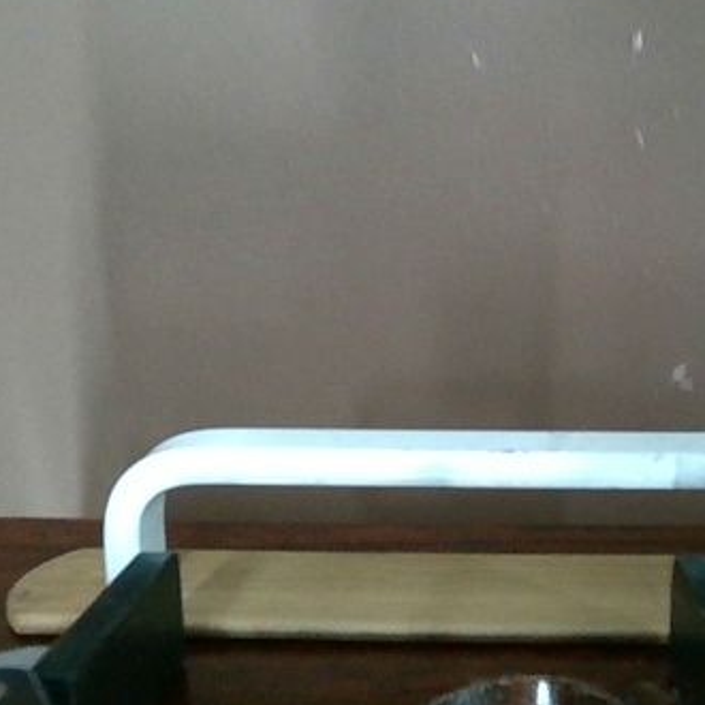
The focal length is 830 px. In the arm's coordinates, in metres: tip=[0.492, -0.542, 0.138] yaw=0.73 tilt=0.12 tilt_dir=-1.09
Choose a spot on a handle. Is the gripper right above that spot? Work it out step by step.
Handle: at (477, 460)
Going straight down, the gripper lands at: (460, 374)
Error right in the picture ≈ 0.011 m
Error up in the picture ≈ 0.023 m (as if seen from straight overhead; perspective puts the point's pixel below the landing spot)
Picture right, in the arm's axes = (cos(yaw), sin(yaw)) = (cos(0.73), sin(0.73)) = (0.745, 0.667)
Picture up, in the arm's axes = (-sin(yaw), cos(yaw)) = (-0.667, 0.745)
Move = error right × picture right + error up × picture up = 0.011 × (0.745, 0.667) + 0.023 × (-0.667, 0.745) = (-0.007, 0.024) m
Target = tip + move = (0.492, -0.542) + (-0.007, 0.024) = (0.485, -0.518) m
Distance to move = √((-0.007)² + 0.024²) = 0.025 m
Lined up (within 0.02 m)? 0.025 ≥ 0.02, so no
